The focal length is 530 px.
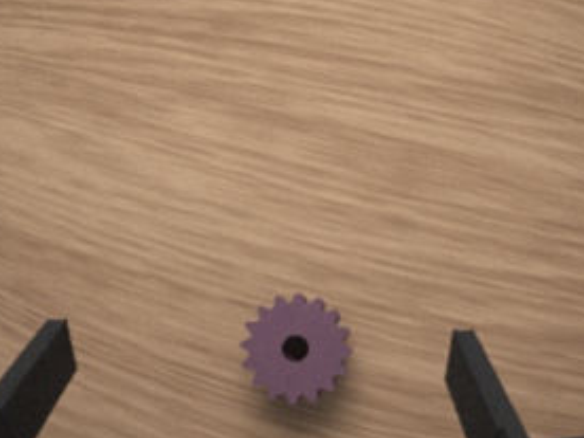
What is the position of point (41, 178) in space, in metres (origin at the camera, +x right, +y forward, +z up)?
(-0.117, 0.231, 0.018)

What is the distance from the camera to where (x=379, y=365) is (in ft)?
0.643

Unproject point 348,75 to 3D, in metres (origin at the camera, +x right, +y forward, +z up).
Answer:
(0.025, 0.227, 0.063)

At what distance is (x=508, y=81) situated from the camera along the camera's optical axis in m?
0.219

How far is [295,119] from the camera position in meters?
0.224

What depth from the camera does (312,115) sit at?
22.4cm

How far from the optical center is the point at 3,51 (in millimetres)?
254

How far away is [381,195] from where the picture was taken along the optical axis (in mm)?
212

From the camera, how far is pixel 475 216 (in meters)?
0.206

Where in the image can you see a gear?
(274, 348)

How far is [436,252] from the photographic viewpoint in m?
0.204
